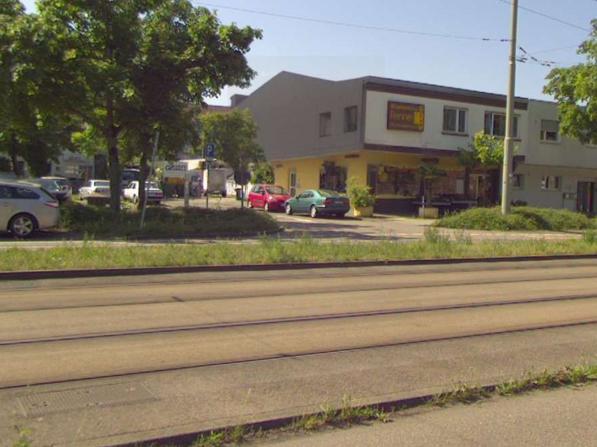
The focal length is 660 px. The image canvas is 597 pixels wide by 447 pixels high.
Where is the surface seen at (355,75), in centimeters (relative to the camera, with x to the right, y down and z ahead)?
(295, -733, 3399)

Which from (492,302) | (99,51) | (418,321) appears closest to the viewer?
(418,321)

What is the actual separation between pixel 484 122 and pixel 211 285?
32.1m

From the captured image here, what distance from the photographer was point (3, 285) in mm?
9192

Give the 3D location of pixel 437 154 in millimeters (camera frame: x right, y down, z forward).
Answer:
(8277, -3933, 39279)

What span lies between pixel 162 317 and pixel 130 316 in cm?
35

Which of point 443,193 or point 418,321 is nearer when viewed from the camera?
point 418,321

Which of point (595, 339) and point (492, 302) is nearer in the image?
point (595, 339)

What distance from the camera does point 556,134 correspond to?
41310mm

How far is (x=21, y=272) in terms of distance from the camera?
392 inches

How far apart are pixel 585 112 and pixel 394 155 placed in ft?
33.9

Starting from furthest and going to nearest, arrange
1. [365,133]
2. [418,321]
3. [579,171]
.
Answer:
1. [579,171]
2. [365,133]
3. [418,321]

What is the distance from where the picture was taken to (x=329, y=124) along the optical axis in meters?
36.4

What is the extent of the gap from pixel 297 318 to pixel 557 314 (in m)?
3.38

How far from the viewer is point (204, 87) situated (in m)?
29.8

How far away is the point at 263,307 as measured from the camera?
8.09 meters

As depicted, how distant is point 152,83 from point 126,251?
1248cm

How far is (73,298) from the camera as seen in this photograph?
8.37 m

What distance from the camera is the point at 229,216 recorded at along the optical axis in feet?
69.7

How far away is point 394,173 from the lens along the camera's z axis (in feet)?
153

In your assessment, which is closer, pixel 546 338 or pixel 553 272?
pixel 546 338

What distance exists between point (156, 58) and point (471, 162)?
2504 cm

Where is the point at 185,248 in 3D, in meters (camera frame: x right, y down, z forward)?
(-2.02, 0.43, 11.95)
